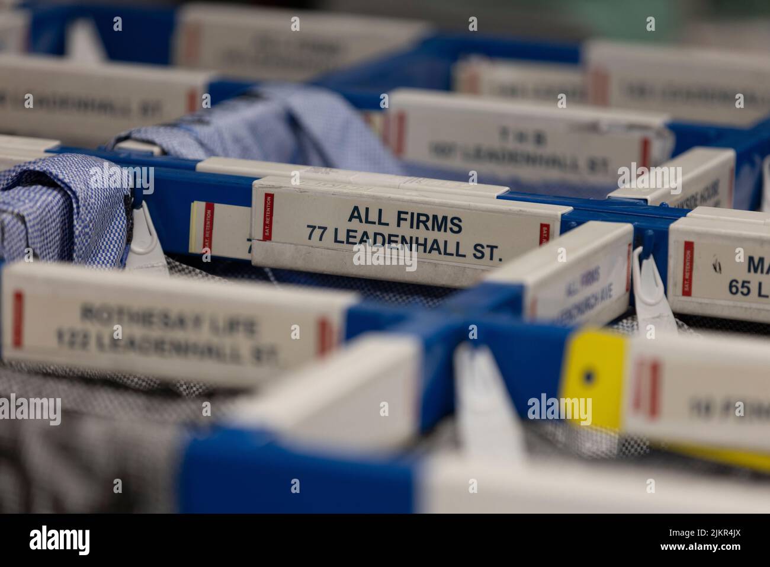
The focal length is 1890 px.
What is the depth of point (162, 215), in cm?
104.5
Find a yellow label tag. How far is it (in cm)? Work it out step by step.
Location: (596, 374)
Edge pixels: (588, 330), (605, 427)
Apparent span = sqrt((605 - 588)**2 + (427 - 330)**2) = 98 px
True span ~ 4.0 cm
Depth = focal length * true span / apparent span = 1890 * 4.0 / 98 = 77.1 cm
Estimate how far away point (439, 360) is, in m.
0.781
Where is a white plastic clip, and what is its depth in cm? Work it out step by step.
Location: (485, 407)
Edge pixels: (465, 343), (502, 460)
Apparent span = sqrt((502 - 465)**2 + (460 - 343)**2) = 123 px
True span ~ 5.0 cm
Depth = focal length * true span / apparent span = 1890 * 5.0 / 123 = 76.8 cm
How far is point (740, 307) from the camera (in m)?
0.954
